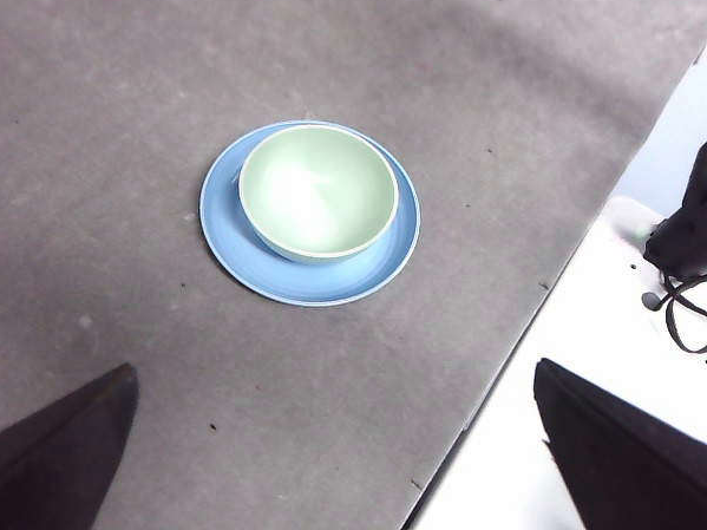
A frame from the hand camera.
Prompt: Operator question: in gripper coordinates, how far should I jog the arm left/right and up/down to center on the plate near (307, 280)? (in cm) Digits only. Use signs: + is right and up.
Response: [-2.8, -12.1]

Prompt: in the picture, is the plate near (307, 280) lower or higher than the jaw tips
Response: higher

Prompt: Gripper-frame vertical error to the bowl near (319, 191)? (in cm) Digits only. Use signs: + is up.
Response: -5.8

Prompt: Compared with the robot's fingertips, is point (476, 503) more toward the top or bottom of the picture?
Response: bottom

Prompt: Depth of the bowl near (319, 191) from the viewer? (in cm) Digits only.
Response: 51.3

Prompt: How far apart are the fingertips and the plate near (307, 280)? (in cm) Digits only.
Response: 34.8

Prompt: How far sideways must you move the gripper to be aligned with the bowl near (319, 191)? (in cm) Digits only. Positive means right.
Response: -1.9

